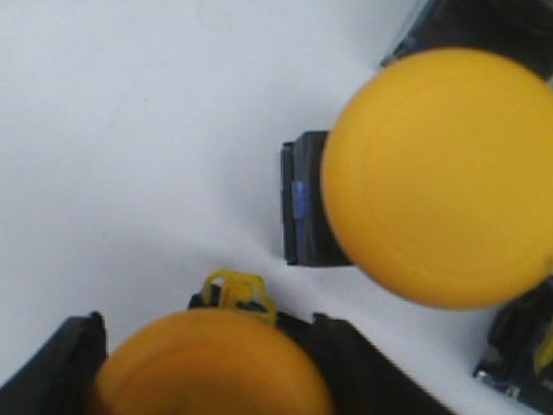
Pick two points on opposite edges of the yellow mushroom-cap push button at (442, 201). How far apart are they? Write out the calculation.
Real size ≈ 3.8 cm
Opposite edges: (388, 288), (525, 70)
Apparent size = √((525 - 388)² + (288 - 70)²) = 257 px
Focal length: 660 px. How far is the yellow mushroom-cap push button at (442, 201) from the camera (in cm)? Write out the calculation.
Depth = focal length × real size / apparent size = 660 × 3.8 / 257 = 9.8 cm
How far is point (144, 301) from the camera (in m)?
0.17
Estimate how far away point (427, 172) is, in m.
0.10
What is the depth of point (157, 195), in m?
0.17
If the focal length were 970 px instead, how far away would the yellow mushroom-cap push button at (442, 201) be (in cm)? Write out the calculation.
Depth = focal length × real size / apparent size = 970 × 3.8 / 257 = 14.3 cm
